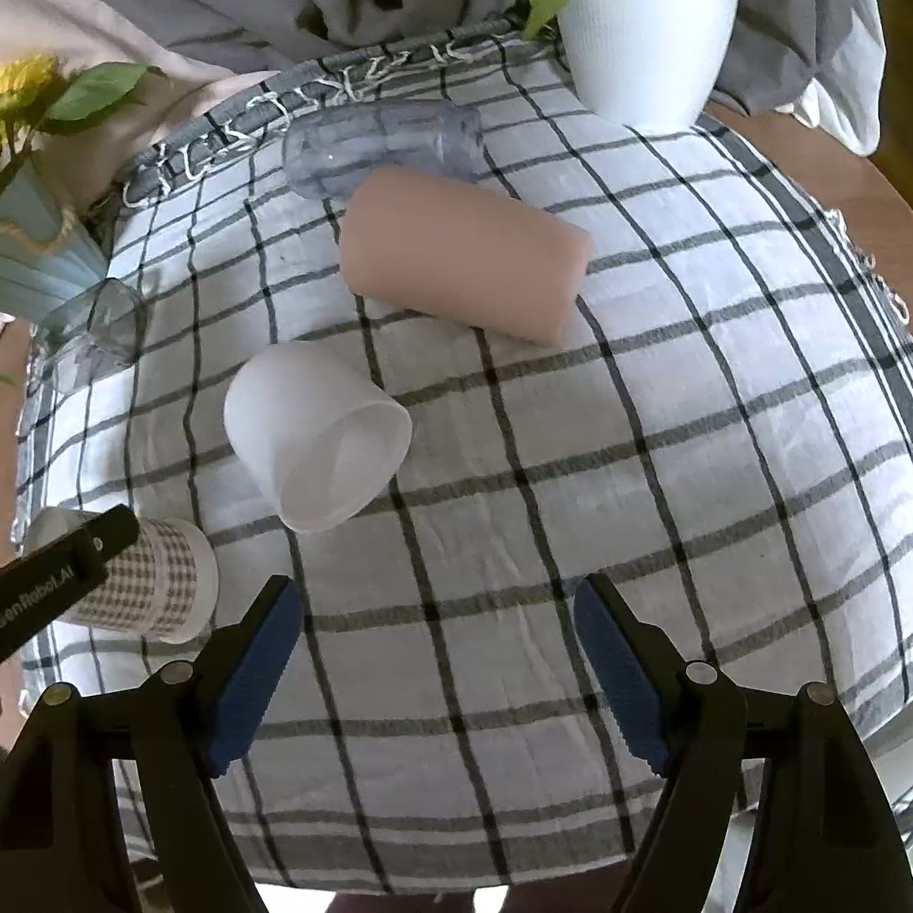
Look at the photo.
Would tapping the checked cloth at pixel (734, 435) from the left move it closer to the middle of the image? no
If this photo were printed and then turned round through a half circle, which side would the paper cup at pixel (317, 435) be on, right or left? right
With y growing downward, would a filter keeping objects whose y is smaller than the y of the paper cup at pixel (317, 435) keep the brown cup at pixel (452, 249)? yes
